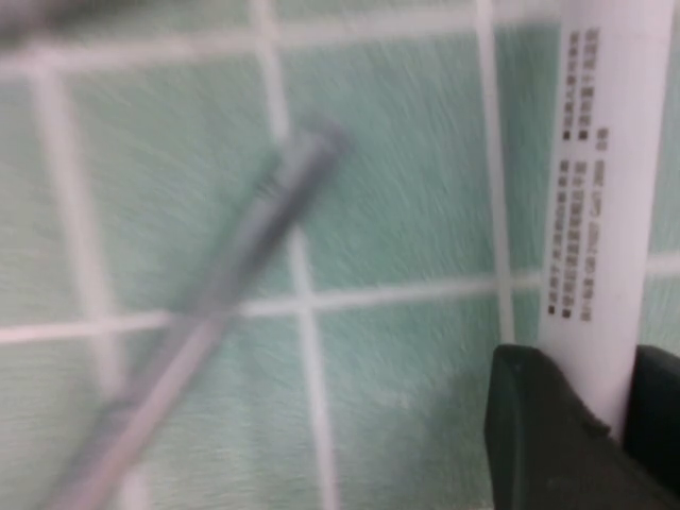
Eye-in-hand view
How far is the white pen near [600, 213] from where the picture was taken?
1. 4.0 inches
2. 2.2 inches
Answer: 1
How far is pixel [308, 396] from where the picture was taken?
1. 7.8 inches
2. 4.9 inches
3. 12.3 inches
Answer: 2
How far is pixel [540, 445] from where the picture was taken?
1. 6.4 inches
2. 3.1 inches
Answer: 2
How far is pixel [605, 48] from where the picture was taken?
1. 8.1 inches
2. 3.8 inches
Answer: 2
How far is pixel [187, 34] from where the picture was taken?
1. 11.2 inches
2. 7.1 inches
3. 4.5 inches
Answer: 3
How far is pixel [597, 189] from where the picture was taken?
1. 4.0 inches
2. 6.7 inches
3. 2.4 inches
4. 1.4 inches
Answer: 1
